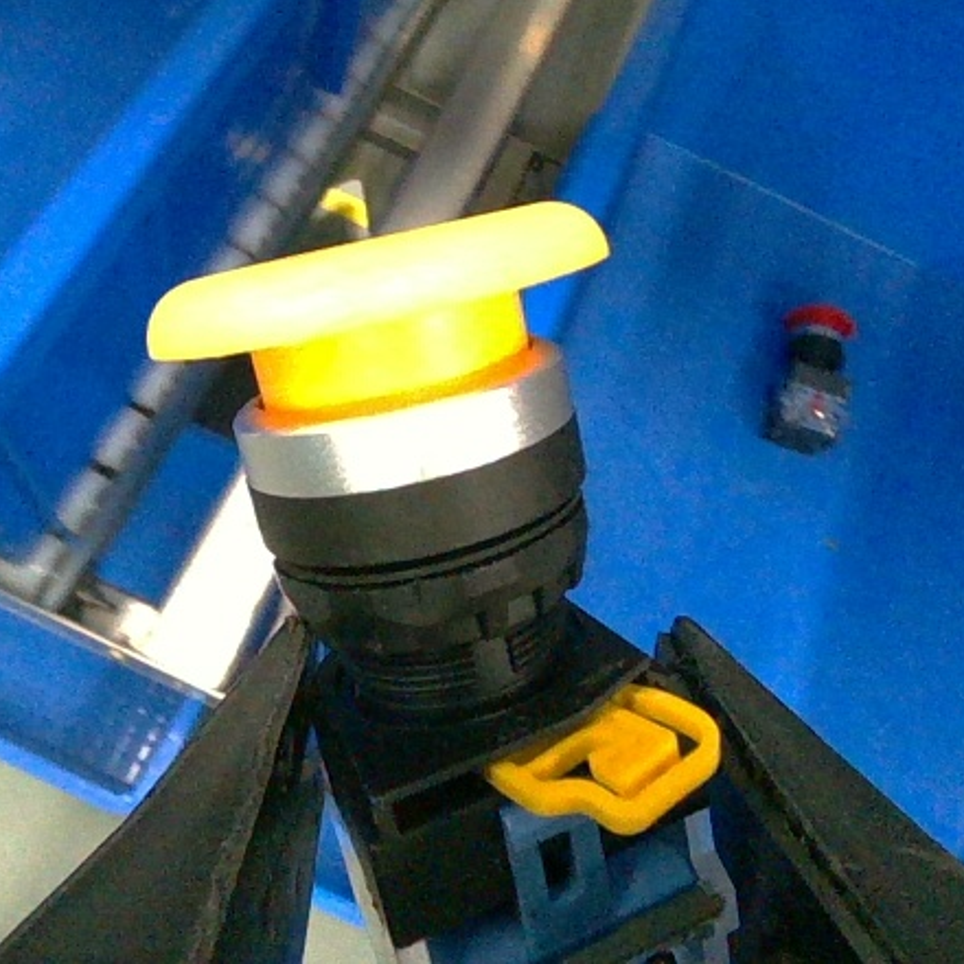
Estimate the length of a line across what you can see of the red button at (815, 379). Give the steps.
True size: about 3.6 cm
Edge pixels: (784, 374), (851, 385)
Size in pixels = sqrt((851 - 784)^2 + (385 - 374)^2) = 68 px
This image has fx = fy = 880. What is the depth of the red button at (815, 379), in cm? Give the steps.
Depth = focal length * true size / size in pixels = 880 * 3.6 / 68 = 46.6 cm
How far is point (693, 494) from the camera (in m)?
0.439
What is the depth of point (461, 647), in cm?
7.7
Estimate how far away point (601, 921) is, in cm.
7.5
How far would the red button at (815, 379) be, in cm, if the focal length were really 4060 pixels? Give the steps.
Depth = focal length * true size / size in pixels = 4060 * 3.6 / 68 = 214.9 cm
